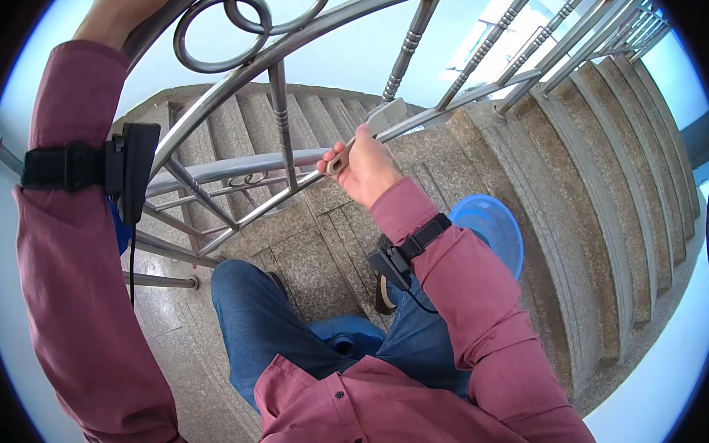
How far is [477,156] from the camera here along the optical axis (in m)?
0.840

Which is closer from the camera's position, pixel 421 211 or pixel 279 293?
pixel 421 211

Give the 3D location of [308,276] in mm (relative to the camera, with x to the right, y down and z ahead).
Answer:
(-183, 219, 946)

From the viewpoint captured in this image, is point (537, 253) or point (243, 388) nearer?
point (243, 388)

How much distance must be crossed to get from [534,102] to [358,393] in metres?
1.152

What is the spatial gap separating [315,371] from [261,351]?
0.344ft

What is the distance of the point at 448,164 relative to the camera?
85.6cm

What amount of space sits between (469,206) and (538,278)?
1.457ft

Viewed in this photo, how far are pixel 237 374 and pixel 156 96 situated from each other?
2308 mm

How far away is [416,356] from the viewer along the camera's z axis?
351 mm

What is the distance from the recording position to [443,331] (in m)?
0.333

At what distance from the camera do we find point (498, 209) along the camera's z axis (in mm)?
745

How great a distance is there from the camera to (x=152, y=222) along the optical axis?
4.371ft

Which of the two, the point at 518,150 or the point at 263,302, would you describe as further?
the point at 518,150

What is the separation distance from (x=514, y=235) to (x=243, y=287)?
838 millimetres

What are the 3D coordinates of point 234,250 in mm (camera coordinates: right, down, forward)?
(-589, 137, 1088)

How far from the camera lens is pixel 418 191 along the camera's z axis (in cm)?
29.9

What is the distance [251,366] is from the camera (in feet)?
1.200

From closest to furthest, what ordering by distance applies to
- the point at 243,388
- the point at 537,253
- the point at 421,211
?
the point at 421,211 → the point at 243,388 → the point at 537,253

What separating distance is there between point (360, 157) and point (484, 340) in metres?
0.284

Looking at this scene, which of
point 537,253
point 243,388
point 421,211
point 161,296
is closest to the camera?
point 421,211

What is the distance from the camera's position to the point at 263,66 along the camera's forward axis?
9.25 inches

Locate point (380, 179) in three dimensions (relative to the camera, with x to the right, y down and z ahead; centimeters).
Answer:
(3.4, -5.6, 31.7)
